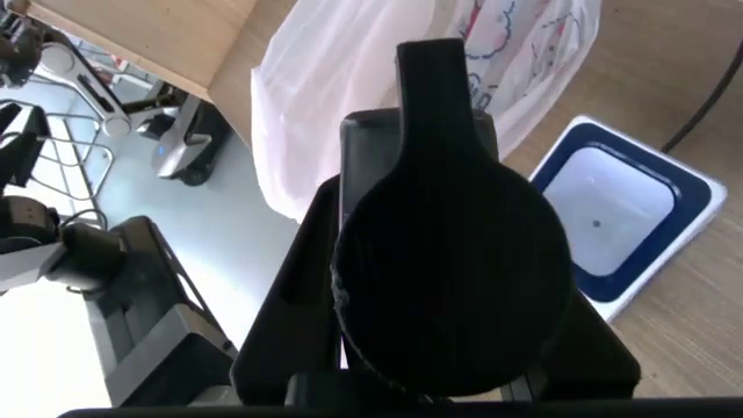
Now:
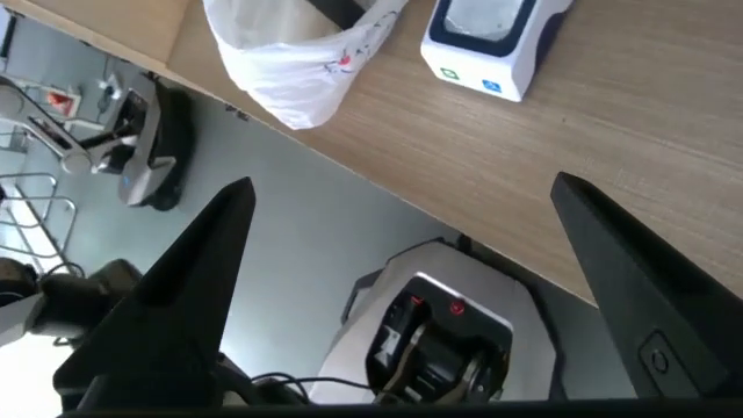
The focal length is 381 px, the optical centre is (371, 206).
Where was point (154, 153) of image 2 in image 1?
[192, 130]
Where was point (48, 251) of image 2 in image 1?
[82, 194]
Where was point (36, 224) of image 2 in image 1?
[76, 164]
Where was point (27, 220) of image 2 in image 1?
[68, 159]
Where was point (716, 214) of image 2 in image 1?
out of view
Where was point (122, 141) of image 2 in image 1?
[163, 110]
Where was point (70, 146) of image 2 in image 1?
[112, 110]
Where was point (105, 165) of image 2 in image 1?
[144, 129]
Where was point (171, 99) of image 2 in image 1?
hidden
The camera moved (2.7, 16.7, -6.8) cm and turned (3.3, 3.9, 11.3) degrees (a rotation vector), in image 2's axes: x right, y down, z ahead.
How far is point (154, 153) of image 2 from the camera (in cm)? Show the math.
In image 1: (192, 130)
Lens distortion: small
Without the rotation = (192, 130) rotated by (-3.3, -3.9, -11.3) degrees = (151, 190)
Disparity in y = 190 - 153 = 37 px
Pixels from centre = 190 - 206 = -16 px
Depth = (focal length * move down - pixels from centre * move ahead) / disparity = (381 * 16.7 - (-16) * (-6.8)) / 37 = (6362.7 - 108.8) / 37 = 6253.9 / 37 = 169.0 cm
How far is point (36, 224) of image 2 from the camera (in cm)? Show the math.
In image 1: (76, 164)
Lens distortion: small
Without the rotation = (76, 164) rotated by (-3.3, -3.9, -11.3) degrees = (32, 249)
Disparity in y = 249 - 224 = 25 px
Pixels from centre = 249 - 206 = 43 px
Depth = (focal length * move down - pixels from centre * move ahead) / disparity = (381 * 16.7 - 43 * (-6.8)) / 25 = (6362.7 - (-292.4)) / 25 = 6655.1 / 25 = 266.2 cm
